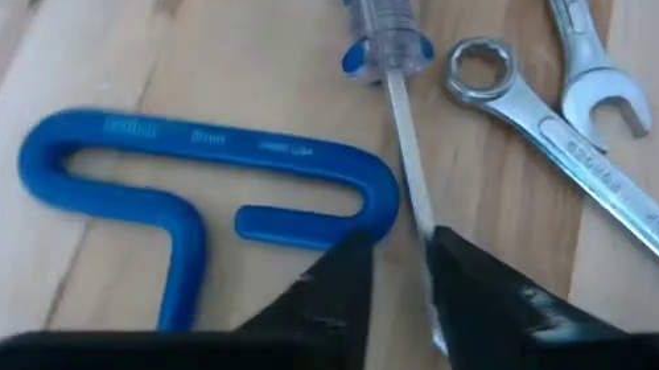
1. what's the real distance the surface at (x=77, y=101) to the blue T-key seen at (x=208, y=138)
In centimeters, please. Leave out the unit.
4.7
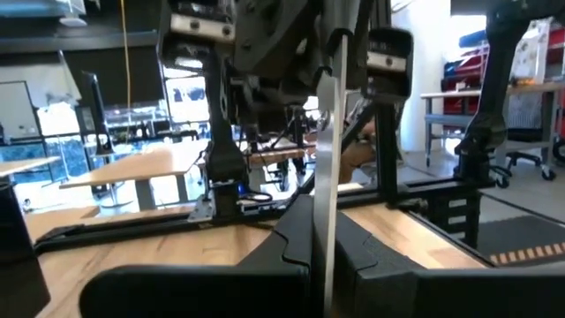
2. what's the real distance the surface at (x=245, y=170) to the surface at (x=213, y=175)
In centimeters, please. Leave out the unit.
6.7
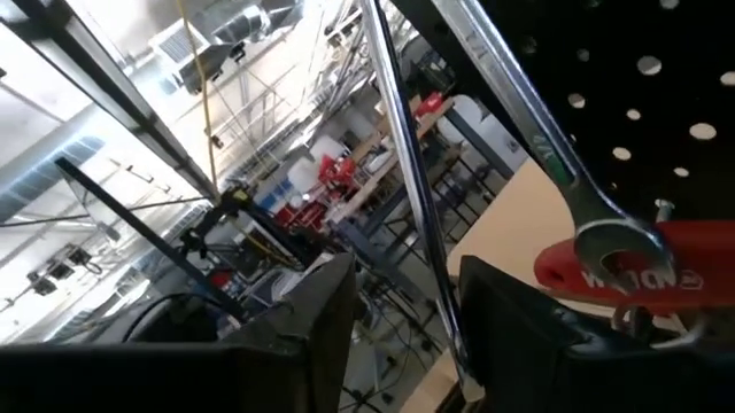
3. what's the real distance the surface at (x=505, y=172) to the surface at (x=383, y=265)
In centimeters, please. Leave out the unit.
118.0
